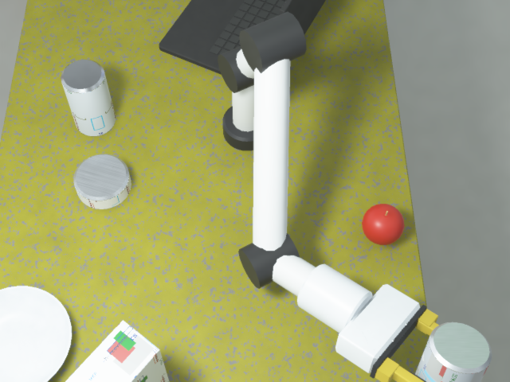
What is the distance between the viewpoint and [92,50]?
1332 mm

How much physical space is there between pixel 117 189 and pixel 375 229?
0.39m

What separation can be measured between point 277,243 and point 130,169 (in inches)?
12.41

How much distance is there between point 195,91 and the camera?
1288mm

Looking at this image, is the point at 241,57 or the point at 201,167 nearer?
the point at 241,57

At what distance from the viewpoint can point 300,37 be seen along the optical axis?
95.4 cm

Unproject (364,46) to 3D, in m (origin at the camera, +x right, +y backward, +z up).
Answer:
(0.195, -1.343, 0.258)

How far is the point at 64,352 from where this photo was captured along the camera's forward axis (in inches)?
40.26

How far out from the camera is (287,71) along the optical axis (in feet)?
3.18

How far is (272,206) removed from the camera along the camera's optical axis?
100.1 cm

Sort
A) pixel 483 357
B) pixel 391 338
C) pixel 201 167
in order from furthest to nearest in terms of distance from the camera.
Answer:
pixel 201 167
pixel 391 338
pixel 483 357

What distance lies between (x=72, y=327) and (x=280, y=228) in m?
0.33

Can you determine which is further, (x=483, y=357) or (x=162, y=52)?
(x=162, y=52)

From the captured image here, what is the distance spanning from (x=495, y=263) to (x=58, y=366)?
119.7 centimetres

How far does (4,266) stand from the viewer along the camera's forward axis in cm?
111.6

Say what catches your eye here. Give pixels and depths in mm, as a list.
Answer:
- can (88, 97): 1147 mm

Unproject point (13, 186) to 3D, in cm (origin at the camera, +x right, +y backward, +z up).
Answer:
(-37.9, -118.7, 0.7)

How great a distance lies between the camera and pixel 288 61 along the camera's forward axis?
38.09 inches
